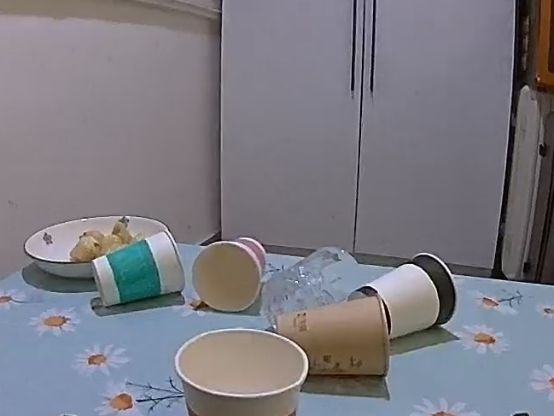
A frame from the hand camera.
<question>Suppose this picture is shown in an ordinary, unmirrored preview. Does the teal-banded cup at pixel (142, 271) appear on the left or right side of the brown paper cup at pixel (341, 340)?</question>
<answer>Left.</answer>
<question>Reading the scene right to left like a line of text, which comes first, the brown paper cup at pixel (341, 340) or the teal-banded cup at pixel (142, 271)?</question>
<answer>The brown paper cup.</answer>
